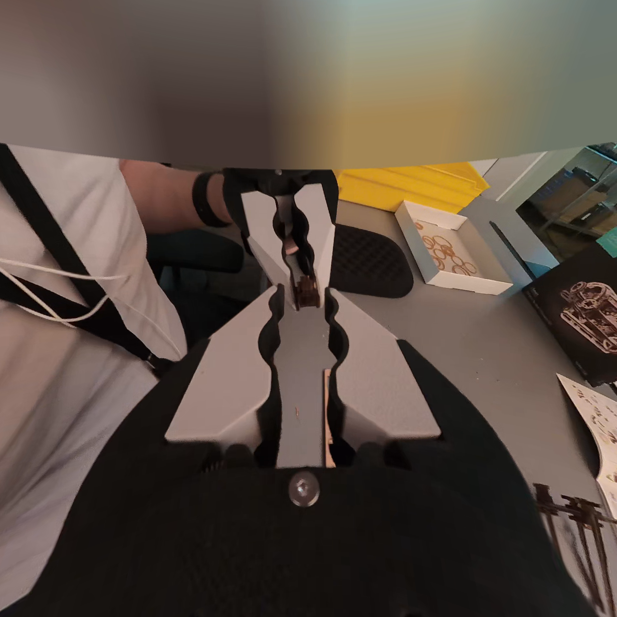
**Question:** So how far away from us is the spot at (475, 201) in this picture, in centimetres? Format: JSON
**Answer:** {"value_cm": 72.1}

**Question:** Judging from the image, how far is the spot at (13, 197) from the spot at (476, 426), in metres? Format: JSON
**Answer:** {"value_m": 0.233}

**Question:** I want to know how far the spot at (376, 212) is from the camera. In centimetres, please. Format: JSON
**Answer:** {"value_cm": 51.3}

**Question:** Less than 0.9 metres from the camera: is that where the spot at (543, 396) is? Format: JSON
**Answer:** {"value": true}

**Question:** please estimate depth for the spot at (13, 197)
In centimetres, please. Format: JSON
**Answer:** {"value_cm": 14.0}

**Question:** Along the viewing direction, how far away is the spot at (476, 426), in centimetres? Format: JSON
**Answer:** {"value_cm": 6.5}

